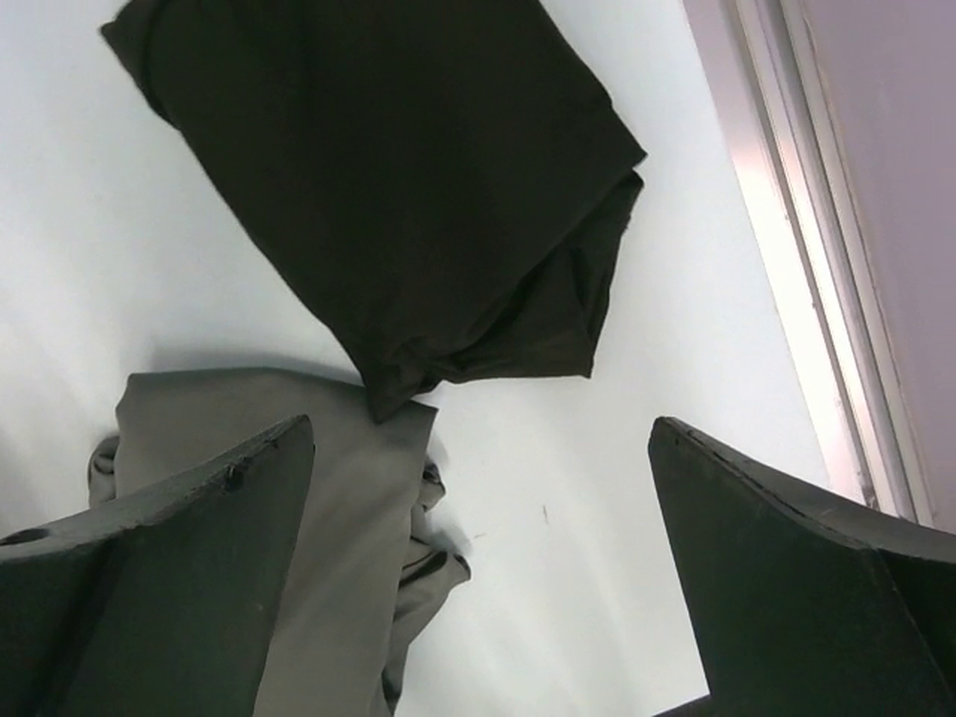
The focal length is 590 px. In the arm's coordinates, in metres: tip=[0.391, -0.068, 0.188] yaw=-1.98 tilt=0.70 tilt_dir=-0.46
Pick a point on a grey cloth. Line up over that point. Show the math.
Grey cloth: at (366, 586)
Spot straight below the gripper: (473, 345)
Gap right in the image ~ -0.059 m
Gap up in the image ~ -0.131 m
Image right, in the arm's axes = (cos(yaw), sin(yaw)) = (cos(-1.98), sin(-1.98)) = (-0.398, -0.917)
Image up, in the arm's axes = (-sin(yaw), cos(yaw)) = (0.917, -0.398)
Move = gap right * image right + gap up * image up = -0.059 * (-0.398, -0.917) + (-0.131) * (0.917, -0.398) = (-0.097, 0.106) m
New position = tip + move = (0.391, -0.068) + (-0.097, 0.106) = (0.294, 0.038) m
Length of the move = sqrt((-0.097)**2 + 0.106**2) = 0.144 m
Lined up before the move (within 0.02 m)? 0.144 >= 0.02, so no
